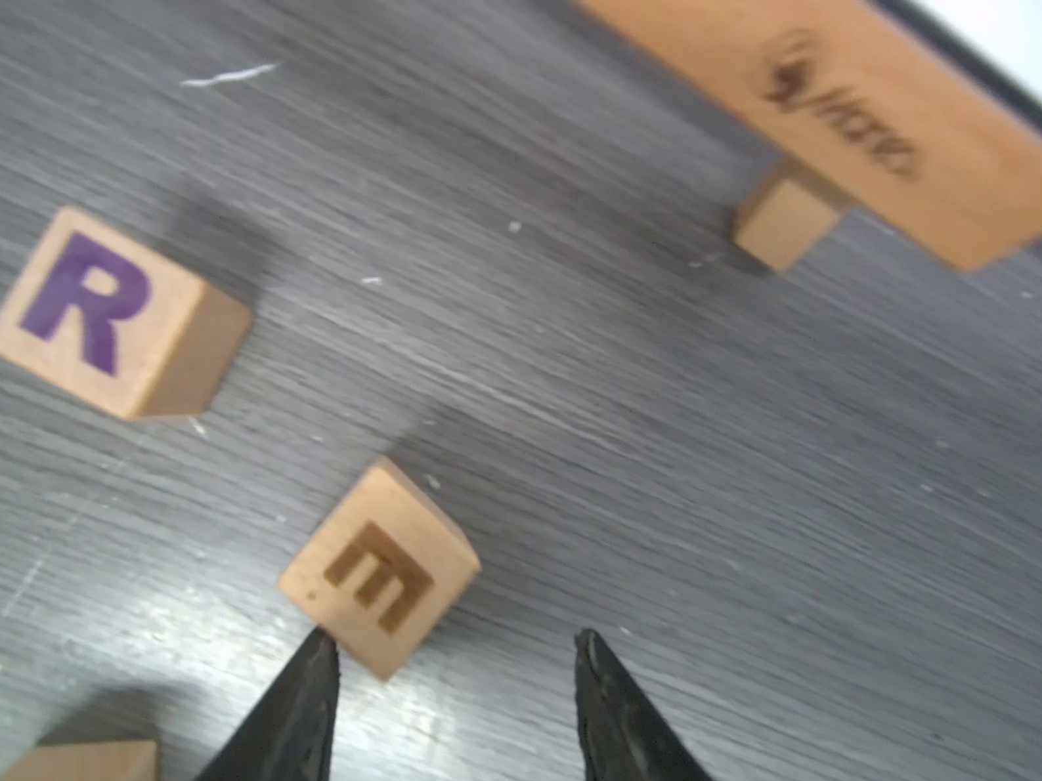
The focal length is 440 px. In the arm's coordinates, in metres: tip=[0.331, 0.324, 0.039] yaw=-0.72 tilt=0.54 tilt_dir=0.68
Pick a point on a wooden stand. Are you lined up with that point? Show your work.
Wooden stand: pixel (798, 206)
Where the gripper would land: (468, 606)
Gap right in the image ≈ 0.084 m
Gap up in the image ≈ 0.099 m
Image right, in the arm's axes = (cos(yaw), sin(yaw)) = (cos(-0.72), sin(-0.72)) = (0.752, -0.659)
Image up, in the arm's axes = (-sin(yaw), cos(yaw)) = (0.659, 0.752)
Move = gap right · image right + gap up · image up = 0.084 · (0.752, -0.659) + 0.099 · (0.659, 0.752) = (0.128, 0.019) m
Target = tip + move = (0.331, 0.324) + (0.128, 0.019) = (0.459, 0.343) m
Distance to move = √(0.128² + 0.019²) = 0.129 m
Lined up (within 0.02 m)? 0.129 ≥ 0.02, so no
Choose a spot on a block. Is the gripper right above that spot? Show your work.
Block: pixel (110, 321)
Where the gripper would land: (468, 606)
Gap right in the image ≈ -0.071 m
Gap up in the image ≈ 0.063 m
Image right, in the arm's axes = (cos(yaw), sin(yaw)) = (cos(-0.72), sin(-0.72)) = (0.752, -0.659)
Image up, in the arm's axes = (-sin(yaw), cos(yaw)) = (0.659, 0.752)
Move = gap right · image right + gap up · image up = -0.071 · (0.752, -0.659) + 0.063 · (0.659, 0.752) = (-0.012, 0.094) m
Target = tip + move = (0.331, 0.324) + (-0.012, 0.094) = (0.319, 0.418) m
Distance to move = √((-0.012)² + 0.094²) = 0.095 m
Lined up (within 0.02 m)? 0.095 ≥ 0.02, so no
